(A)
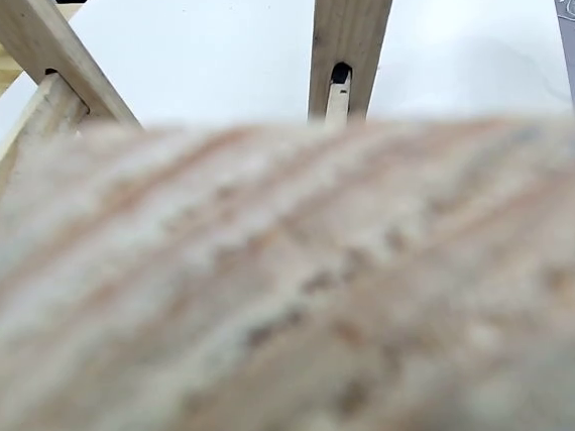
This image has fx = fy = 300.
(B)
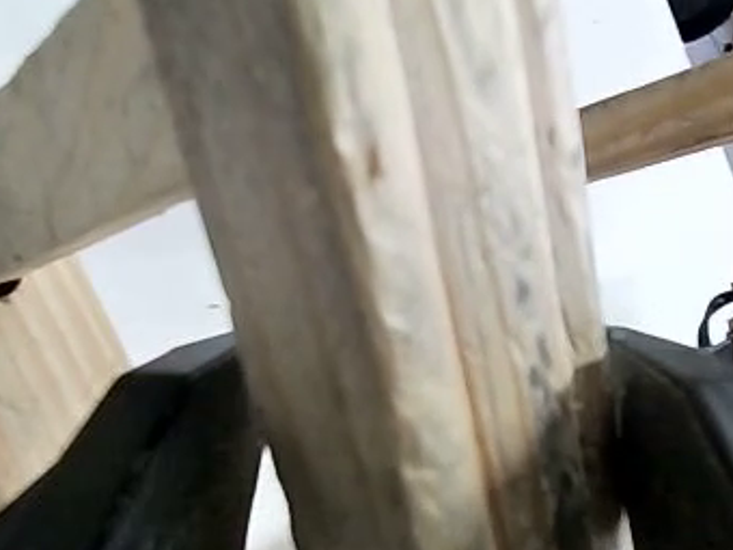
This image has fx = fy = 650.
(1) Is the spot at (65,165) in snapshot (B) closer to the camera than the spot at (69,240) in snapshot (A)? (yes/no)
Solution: no
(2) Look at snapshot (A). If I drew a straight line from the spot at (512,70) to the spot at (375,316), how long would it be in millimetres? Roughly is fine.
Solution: 420
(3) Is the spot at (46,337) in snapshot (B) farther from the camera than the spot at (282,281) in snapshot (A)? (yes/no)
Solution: yes
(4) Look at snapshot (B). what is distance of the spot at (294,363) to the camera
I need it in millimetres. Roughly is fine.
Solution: 63
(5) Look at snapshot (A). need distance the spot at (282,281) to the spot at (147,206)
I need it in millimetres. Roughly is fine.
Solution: 35
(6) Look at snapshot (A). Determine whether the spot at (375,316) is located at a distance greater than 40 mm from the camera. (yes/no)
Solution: yes
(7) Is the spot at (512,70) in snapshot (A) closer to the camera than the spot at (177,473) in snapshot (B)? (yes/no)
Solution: no
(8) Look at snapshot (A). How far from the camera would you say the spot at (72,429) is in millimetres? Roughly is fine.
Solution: 44
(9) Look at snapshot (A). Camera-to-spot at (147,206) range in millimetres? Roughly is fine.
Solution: 70
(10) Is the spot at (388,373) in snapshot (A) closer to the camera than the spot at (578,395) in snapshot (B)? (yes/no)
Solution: yes
